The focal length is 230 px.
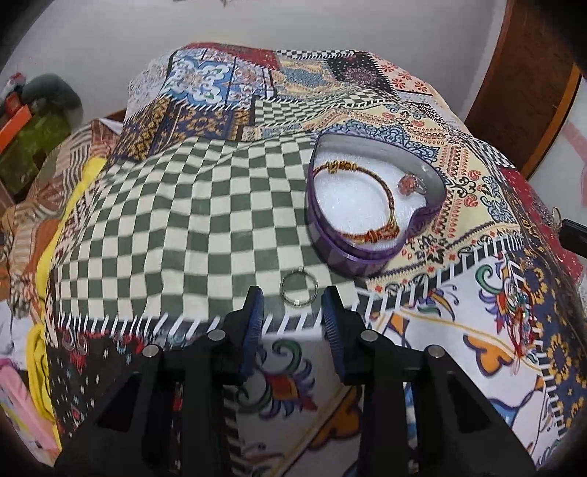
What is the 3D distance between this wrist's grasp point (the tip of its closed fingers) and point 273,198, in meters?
0.07

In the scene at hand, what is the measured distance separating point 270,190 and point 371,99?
0.23 meters

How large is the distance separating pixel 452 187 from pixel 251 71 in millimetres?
409

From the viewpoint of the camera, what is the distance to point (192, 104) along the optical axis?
27.8cm

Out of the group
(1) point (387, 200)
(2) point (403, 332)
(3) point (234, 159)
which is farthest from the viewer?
(3) point (234, 159)

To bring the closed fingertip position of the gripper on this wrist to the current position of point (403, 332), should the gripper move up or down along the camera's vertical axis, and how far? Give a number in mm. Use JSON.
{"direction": "down", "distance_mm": 21}

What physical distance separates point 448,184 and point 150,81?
49.0cm

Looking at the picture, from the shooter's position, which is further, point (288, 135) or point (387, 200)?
point (288, 135)

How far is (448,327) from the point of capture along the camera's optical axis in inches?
3.67

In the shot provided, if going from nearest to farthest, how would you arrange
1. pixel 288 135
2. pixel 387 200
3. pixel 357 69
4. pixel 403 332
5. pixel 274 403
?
pixel 274 403
pixel 403 332
pixel 387 200
pixel 288 135
pixel 357 69

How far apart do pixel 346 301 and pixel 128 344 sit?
13.9 cm

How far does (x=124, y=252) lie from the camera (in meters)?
0.12

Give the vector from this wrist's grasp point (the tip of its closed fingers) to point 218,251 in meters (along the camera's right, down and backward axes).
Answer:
(-0.048, -0.025, -0.006)

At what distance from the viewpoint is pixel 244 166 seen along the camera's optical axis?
0.17m

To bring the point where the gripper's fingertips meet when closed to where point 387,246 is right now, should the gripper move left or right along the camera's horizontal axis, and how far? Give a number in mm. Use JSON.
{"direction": "right", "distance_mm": 51}

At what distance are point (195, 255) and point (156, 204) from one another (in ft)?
0.17

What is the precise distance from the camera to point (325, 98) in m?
0.34

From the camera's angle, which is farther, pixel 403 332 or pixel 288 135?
pixel 288 135

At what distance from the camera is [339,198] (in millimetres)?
138

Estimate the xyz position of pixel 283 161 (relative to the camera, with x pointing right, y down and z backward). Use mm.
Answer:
(-9, -63, -182)

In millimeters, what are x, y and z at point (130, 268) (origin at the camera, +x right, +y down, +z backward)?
(-108, 21, -119)

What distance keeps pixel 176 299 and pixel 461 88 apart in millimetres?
2302

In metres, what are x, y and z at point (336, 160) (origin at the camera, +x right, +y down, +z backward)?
(0.030, -0.054, -0.152)

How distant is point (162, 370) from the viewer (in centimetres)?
6.1

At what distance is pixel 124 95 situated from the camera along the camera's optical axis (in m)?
0.82

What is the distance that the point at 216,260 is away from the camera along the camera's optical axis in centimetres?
13.3

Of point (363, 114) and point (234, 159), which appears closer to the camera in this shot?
point (234, 159)
